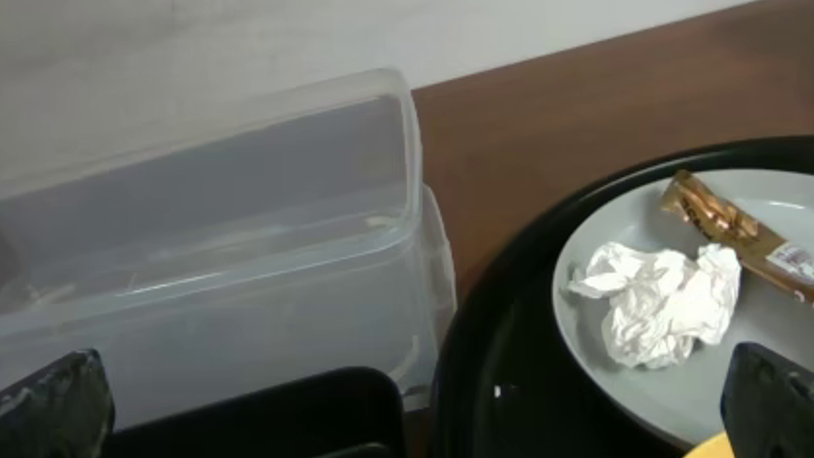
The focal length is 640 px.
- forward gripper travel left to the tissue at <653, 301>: 16.0 cm.
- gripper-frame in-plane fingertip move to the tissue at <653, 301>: Right 10.6 cm, down 11.4 cm.
